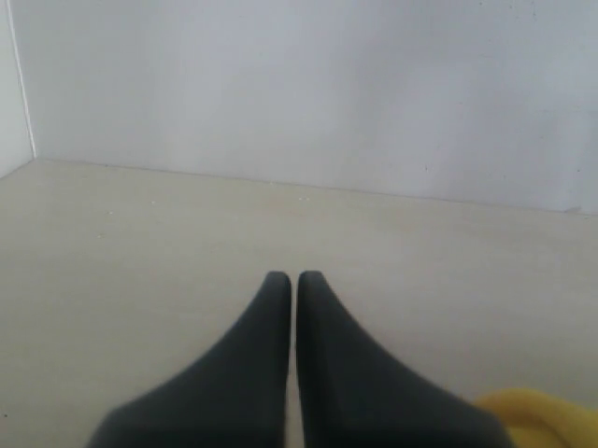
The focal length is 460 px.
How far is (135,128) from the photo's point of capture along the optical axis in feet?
2.30

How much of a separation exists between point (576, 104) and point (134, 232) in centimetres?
59.1

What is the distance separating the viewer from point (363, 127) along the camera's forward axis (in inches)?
26.00

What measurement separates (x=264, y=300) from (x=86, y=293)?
40.4cm

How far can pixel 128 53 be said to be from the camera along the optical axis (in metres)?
0.64

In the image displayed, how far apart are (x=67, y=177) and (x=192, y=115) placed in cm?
20.6

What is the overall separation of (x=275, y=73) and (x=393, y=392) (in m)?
0.61

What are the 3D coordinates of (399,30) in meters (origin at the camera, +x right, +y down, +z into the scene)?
(0.129, -0.219, 0.585)

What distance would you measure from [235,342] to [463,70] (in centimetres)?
60.1

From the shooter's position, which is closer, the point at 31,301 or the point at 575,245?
the point at 31,301

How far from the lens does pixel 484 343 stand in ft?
1.37

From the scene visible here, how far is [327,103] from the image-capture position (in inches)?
25.50

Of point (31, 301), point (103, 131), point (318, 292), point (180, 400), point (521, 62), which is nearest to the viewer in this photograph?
point (180, 400)

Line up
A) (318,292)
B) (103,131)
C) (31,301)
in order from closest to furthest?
(318,292) → (31,301) → (103,131)

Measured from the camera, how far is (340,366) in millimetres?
73

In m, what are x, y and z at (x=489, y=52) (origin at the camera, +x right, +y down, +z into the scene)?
(0.243, -0.191, 0.587)

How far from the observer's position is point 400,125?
65.5 cm

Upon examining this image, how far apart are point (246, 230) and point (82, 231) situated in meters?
0.19

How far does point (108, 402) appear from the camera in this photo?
0.34 m

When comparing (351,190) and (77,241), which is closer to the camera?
(77,241)

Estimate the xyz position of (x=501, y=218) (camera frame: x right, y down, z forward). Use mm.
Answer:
(290, 22, 657)

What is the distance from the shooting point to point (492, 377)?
1.248 feet

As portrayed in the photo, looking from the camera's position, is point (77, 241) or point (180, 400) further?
point (77, 241)
